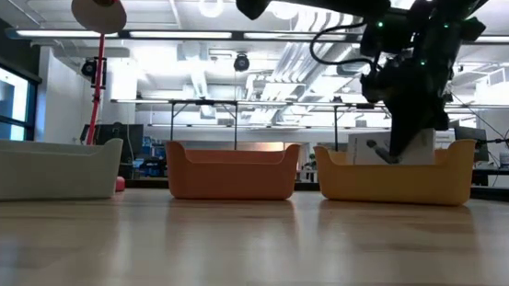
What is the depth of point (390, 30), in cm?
44.9
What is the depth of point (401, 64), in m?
0.449
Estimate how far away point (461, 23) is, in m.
0.420
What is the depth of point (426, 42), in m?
0.430
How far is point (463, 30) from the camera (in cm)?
42.3
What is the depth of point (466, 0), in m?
0.411
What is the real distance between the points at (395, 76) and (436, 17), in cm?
17.5
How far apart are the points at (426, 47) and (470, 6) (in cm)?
8.3
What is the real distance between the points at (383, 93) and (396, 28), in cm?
9.7
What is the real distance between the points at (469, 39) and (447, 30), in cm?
5.4
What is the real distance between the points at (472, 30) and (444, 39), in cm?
4.5
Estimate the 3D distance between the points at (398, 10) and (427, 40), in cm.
7.1
